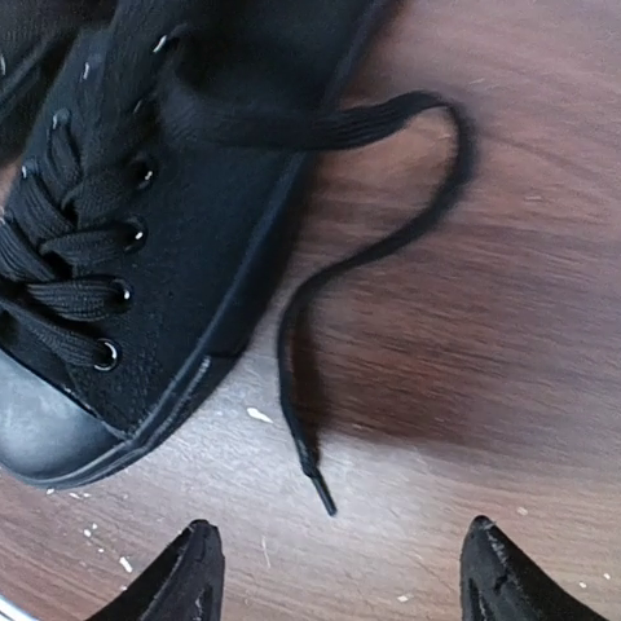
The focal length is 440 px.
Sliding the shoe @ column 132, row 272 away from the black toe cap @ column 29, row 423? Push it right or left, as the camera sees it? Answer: right
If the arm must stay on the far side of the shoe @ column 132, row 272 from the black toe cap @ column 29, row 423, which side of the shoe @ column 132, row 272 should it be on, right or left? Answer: right
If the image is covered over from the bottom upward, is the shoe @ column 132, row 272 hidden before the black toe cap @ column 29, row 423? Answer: no
